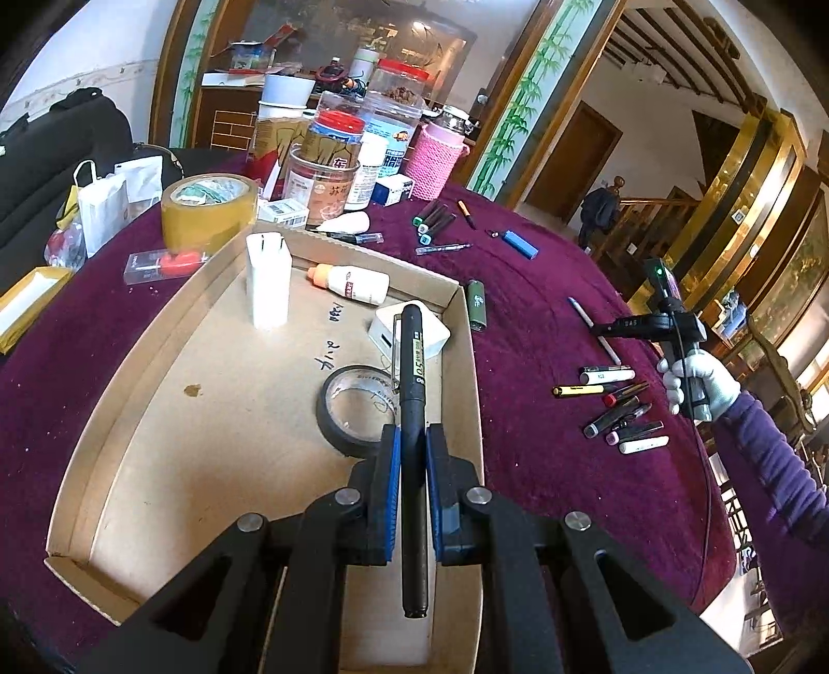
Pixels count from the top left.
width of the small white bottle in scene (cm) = 2.7
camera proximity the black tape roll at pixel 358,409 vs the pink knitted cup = black tape roll
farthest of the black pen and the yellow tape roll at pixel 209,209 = yellow tape roll
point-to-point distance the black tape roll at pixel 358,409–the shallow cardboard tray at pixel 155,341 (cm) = 14.2
